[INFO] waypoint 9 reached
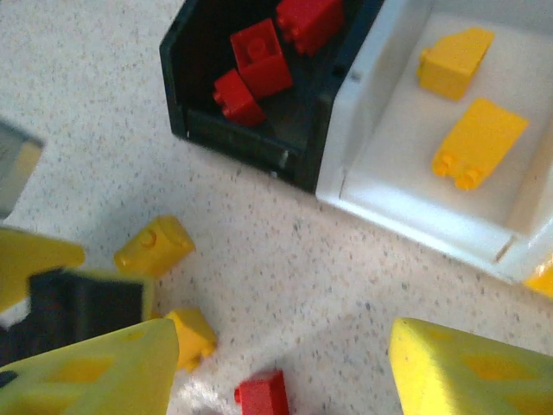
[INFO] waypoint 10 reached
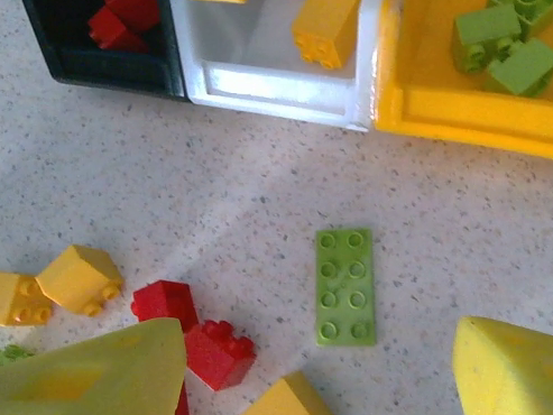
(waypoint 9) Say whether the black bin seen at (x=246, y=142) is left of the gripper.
Yes.

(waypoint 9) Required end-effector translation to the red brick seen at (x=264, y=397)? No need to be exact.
Go 1 centimetre to the left, 11 centimetres down and 6 centimetres forward.

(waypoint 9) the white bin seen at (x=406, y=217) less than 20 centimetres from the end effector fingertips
Yes.

